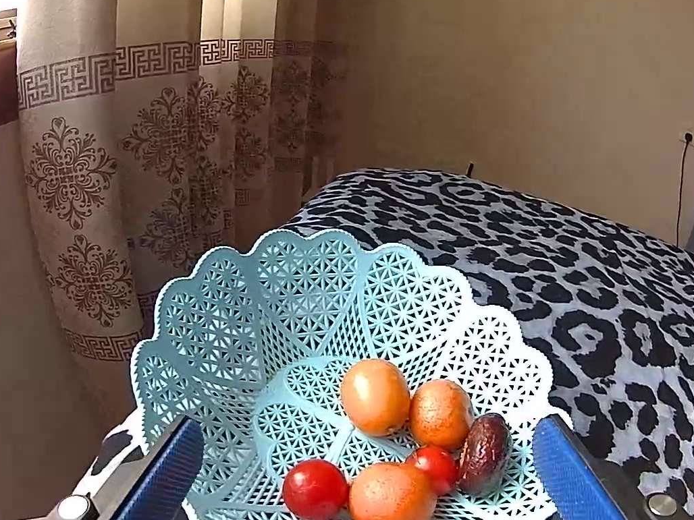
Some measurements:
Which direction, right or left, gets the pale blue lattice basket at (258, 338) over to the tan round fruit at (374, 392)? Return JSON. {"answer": "right"}
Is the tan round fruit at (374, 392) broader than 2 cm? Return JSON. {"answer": true}
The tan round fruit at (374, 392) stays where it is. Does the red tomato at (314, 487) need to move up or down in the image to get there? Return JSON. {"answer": "up"}
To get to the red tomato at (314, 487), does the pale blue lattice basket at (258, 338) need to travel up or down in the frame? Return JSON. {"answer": "down"}
